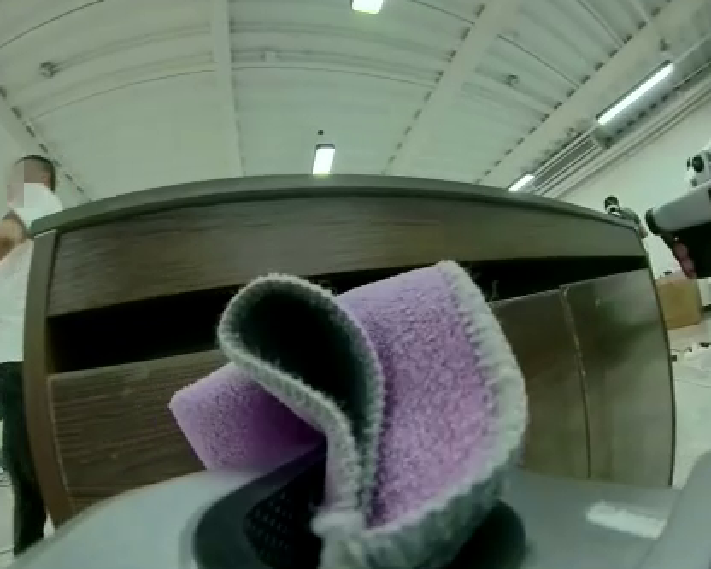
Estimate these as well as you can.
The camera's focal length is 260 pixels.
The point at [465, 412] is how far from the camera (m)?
0.073 m.
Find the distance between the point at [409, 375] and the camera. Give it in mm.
80 mm.
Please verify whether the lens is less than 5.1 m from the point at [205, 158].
Yes.
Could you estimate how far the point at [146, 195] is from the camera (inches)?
4.8 in.
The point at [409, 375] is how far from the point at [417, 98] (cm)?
307.8 cm.
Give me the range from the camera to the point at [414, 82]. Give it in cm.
218.5 cm.
